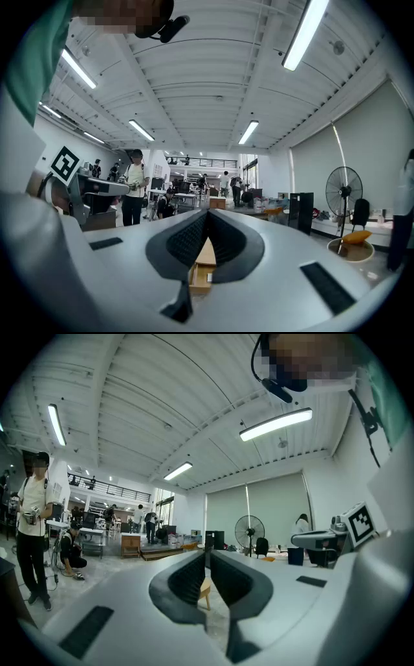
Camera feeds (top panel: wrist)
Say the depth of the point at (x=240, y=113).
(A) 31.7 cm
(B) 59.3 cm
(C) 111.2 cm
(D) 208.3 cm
D

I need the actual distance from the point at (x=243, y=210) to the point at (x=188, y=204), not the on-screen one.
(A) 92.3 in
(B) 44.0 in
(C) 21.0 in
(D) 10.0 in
A

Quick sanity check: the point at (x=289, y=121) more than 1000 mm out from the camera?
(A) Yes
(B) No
A

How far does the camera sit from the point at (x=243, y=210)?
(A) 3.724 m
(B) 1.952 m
A

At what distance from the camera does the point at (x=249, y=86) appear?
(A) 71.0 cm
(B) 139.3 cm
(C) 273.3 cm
B

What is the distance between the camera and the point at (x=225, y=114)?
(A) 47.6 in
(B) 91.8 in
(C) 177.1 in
B

